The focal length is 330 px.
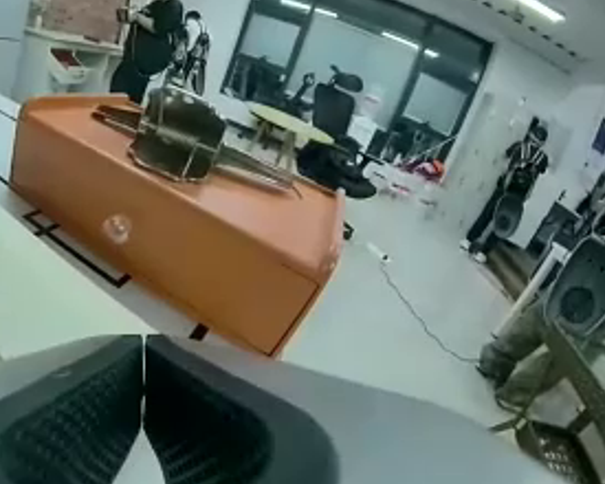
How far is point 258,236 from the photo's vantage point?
0.180 metres

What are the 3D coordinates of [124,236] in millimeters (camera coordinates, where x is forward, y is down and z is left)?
(183, 0, 105)

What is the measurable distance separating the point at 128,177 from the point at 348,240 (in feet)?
8.604

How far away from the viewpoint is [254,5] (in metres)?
4.051

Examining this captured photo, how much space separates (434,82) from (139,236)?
5253mm

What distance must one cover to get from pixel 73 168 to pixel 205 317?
0.132 metres

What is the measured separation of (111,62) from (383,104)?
12.111 ft

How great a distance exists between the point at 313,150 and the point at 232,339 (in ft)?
7.576

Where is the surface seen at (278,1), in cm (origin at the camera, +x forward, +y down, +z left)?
(407.7, -334.0, 7.5)

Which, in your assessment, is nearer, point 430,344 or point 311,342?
point 311,342

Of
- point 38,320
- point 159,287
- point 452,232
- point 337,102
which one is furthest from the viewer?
point 452,232

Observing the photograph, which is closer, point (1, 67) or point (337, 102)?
point (1, 67)

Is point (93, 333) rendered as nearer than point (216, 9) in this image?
Yes

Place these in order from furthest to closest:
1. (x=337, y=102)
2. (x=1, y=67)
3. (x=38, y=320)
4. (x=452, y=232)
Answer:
(x=452, y=232) > (x=337, y=102) > (x=1, y=67) > (x=38, y=320)

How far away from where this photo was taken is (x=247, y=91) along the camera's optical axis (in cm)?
461.4

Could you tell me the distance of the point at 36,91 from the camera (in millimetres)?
1868

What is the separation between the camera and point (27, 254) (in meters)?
0.129

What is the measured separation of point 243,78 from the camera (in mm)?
4555

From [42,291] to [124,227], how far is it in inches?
2.76

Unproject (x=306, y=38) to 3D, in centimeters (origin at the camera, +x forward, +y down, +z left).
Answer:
(432.2, -279.5, -25.2)

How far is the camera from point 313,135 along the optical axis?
1982mm

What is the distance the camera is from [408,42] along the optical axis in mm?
4358

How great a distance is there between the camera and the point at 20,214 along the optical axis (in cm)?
18.0
